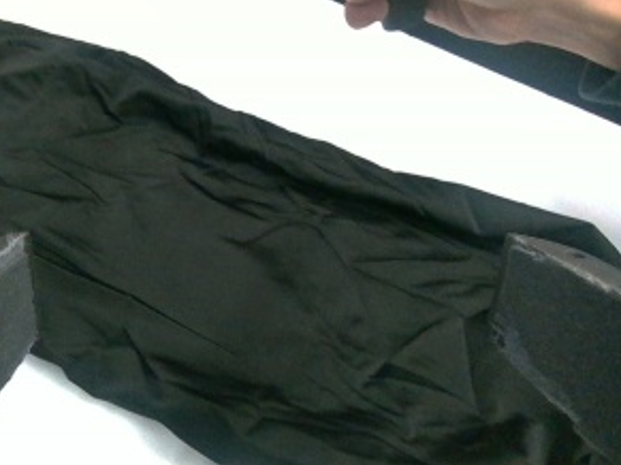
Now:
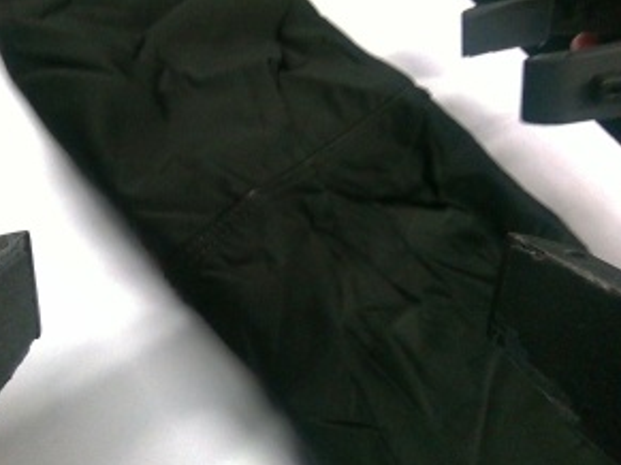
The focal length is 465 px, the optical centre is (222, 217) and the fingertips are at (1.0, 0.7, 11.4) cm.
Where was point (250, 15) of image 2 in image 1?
out of view
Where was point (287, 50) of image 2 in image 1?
out of view
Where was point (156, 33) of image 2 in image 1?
out of view
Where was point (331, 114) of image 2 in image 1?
[16, 98]
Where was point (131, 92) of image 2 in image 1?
out of view
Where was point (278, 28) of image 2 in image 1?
out of view
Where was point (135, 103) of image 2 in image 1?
out of view
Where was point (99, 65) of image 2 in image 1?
out of view
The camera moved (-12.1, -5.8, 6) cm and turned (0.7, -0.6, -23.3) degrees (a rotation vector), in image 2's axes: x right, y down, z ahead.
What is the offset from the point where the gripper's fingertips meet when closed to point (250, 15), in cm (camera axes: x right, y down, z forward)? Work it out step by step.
Match in image 1: out of view, so can't triangulate
Depth ~ 21.1 cm
Right of the camera = (x - centre x) * depth / focal length = (250 - 222) * 21.1 / 465 = 1.3 cm
Down from the camera = (y - centre y) * depth / focal length = (15 - 217) * 21.1 / 465 = -9.2 cm
Offset = (right, down, depth) - fingertips = (1.3, -9.2, 21.1) - (1.0, 0.7, 11.4) = (0.3, -9.9, 9.7) cm
If I closed now, would that point be between the fingertips? no
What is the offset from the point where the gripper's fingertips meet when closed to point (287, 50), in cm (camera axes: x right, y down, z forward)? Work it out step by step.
Match in image 1: out of view, so can't triangulate
Depth ~ 21.2 cm
Right of the camera = (x - centre x) * depth / focal length = (287 - 222) * 21.2 / 465 = 3.0 cm
Down from the camera = (y - centre y) * depth / focal length = (50 - 217) * 21.2 / 465 = -7.6 cm
Offset = (right, down, depth) - fingertips = (3.0, -7.6, 21.2) - (1.0, 0.7, 11.4) = (2.0, -8.3, 9.8) cm
If I closed now, would that point be between the fingertips? no
